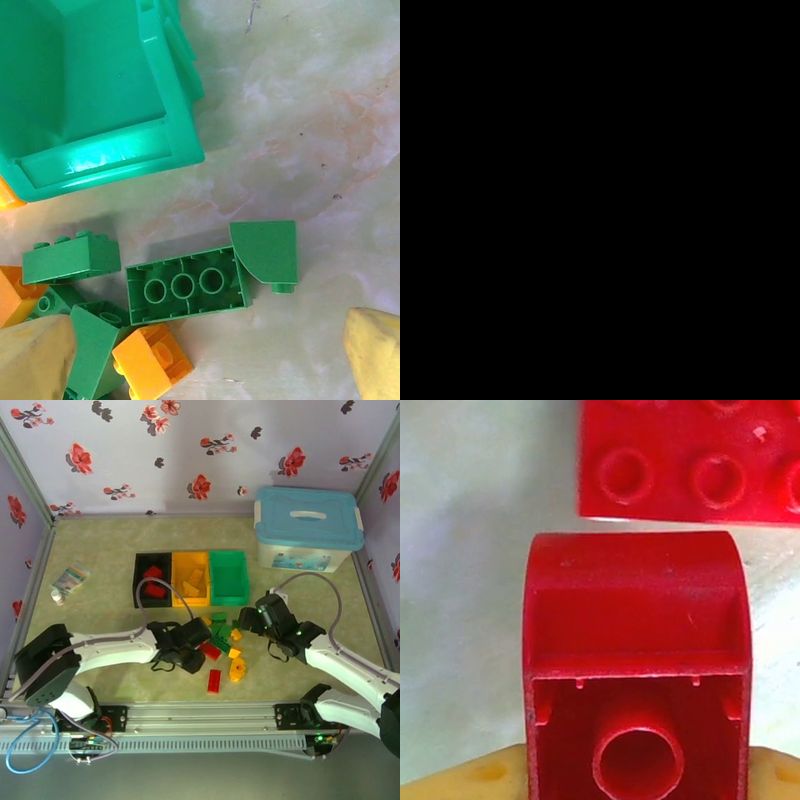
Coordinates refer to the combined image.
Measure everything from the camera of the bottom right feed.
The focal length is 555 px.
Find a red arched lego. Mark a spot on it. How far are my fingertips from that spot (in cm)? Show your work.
Where the fingertips would meet: at (638, 740), depth ≈ 9.5 cm
Red arched lego: at (635, 638), depth ≈ 7.7 cm
Forward = object depth − fingertip depth = 7.7 − 9.5 = -1.8 cm
Right of the fingertips ≈ -0.1 cm
Down from the fingertips ≈ -2.0 cm
Distance = √(forward² + right² + down²) = √((-1.8)² + (-0.1)² + (-2.0)²) = 2.7 cm
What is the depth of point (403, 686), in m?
0.116
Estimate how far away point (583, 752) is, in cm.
8.4
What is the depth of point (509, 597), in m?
0.116
